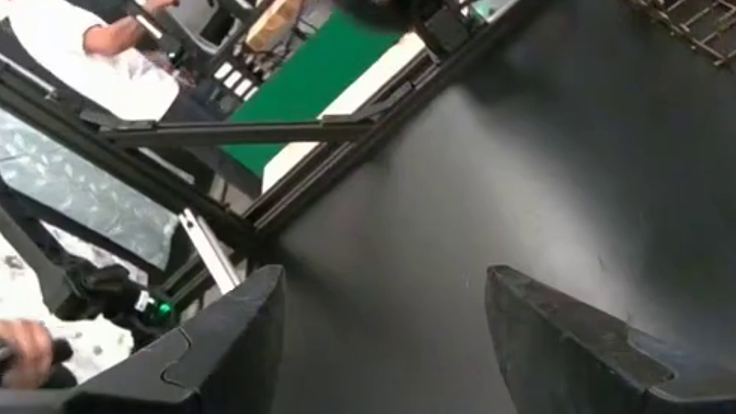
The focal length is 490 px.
Which of point <235, 321> and point <695, 204> is at the greater distance from the camera? Answer in JSON.

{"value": "point <695, 204>"}

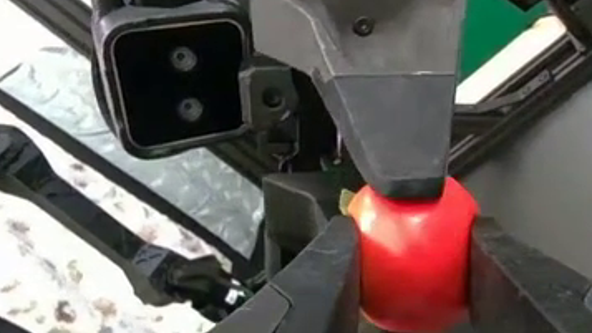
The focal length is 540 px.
Which of point <224, 214> and point <559, 15> is at the greater distance from the camera? Answer in JSON.

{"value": "point <224, 214>"}

